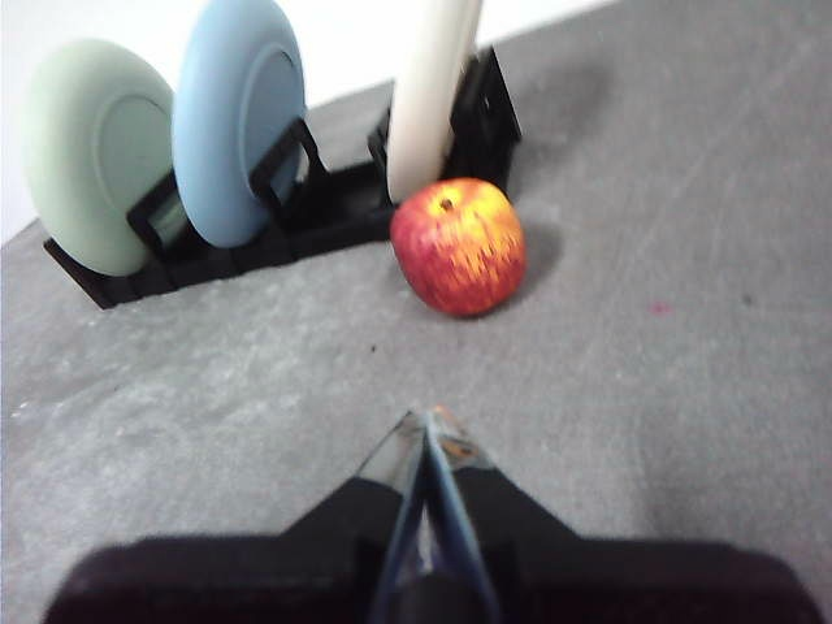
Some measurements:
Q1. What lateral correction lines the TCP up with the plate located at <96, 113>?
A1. left: 25.0 centimetres

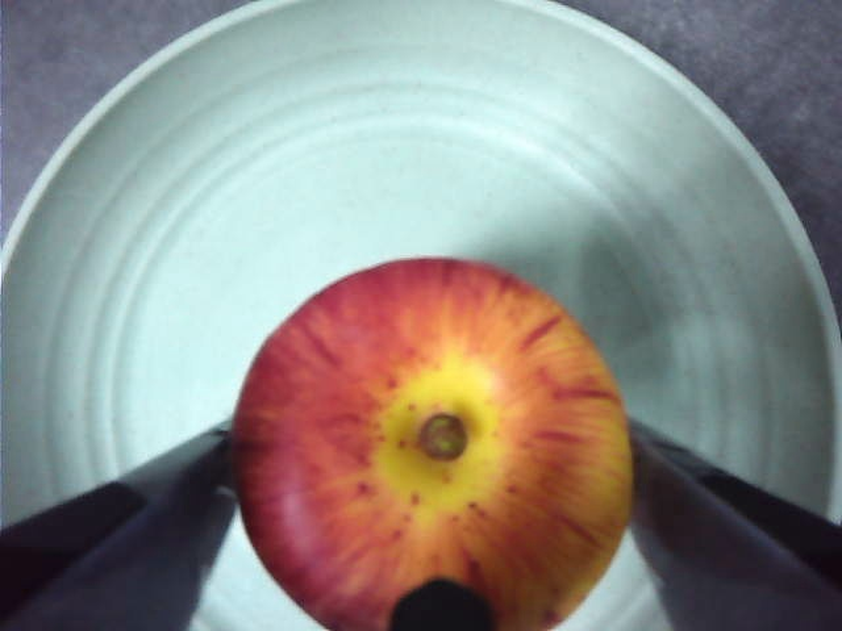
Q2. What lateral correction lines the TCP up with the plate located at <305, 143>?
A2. left: 3.2 centimetres

